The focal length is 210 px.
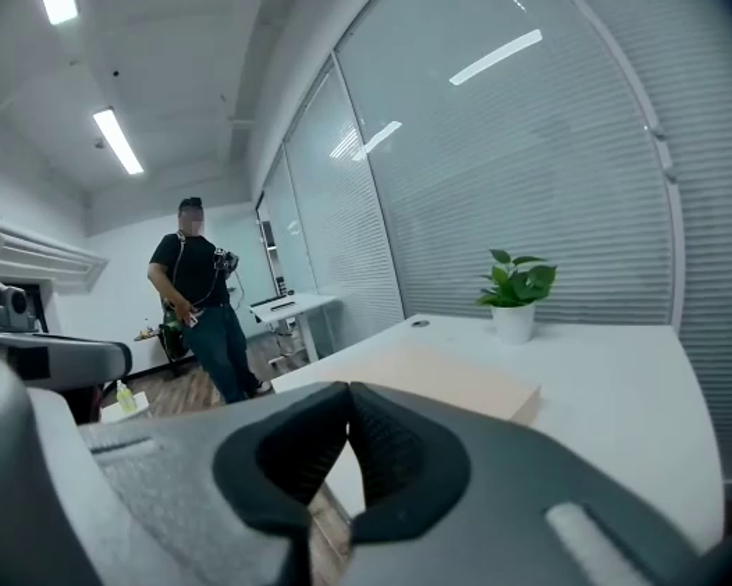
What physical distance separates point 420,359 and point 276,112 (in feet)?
8.418

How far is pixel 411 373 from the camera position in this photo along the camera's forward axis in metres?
0.460

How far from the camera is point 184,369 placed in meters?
2.504

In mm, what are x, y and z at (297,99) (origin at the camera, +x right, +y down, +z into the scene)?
(-550, -1616, 1294)

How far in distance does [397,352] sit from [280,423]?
0.538m

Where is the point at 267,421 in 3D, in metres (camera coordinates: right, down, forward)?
(-0.033, 0.045, 0.063)

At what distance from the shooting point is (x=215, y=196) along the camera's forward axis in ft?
9.597

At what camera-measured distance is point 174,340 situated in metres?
2.419

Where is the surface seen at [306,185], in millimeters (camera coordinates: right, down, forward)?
(-495, -910, 1608)

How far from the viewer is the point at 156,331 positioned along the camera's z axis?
2105 millimetres

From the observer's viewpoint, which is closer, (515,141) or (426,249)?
(515,141)

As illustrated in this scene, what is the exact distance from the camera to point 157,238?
2.411m

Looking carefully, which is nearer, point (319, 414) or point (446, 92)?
point (319, 414)

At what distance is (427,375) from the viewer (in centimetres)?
43.7

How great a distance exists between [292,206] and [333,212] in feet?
2.550

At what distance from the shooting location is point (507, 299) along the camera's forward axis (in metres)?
0.433

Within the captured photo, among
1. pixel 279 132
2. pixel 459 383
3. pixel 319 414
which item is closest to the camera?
pixel 319 414

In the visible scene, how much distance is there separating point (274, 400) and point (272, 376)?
2.399m

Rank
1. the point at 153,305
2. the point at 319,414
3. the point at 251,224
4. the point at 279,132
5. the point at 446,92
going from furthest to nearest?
the point at 251,224 → the point at 153,305 → the point at 279,132 → the point at 446,92 → the point at 319,414

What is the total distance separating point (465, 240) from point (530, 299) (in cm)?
40.4

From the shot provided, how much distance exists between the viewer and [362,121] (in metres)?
0.933

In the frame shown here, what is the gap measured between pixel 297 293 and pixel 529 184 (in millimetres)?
2436

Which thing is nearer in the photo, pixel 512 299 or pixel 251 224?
pixel 512 299
